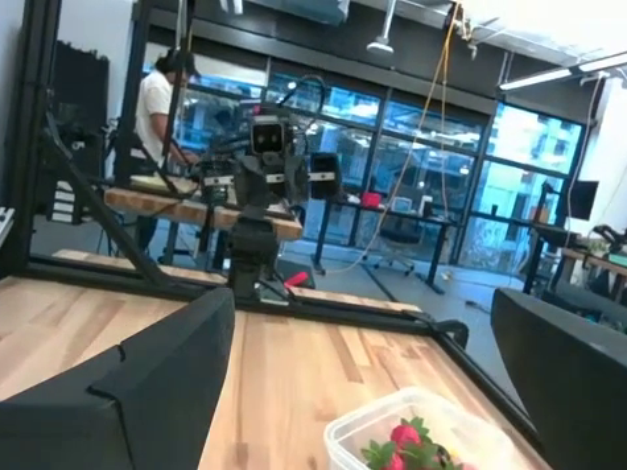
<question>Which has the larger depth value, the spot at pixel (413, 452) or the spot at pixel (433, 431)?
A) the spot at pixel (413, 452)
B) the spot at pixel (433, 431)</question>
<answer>B</answer>
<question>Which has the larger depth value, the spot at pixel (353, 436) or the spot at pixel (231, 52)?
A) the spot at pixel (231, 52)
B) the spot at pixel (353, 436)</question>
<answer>A</answer>
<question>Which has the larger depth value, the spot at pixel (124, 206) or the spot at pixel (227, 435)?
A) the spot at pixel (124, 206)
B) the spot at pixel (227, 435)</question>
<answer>A</answer>
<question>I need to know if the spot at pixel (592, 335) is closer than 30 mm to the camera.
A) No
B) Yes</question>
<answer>A</answer>
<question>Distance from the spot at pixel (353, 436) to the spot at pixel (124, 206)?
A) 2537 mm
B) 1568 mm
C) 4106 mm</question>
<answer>B</answer>
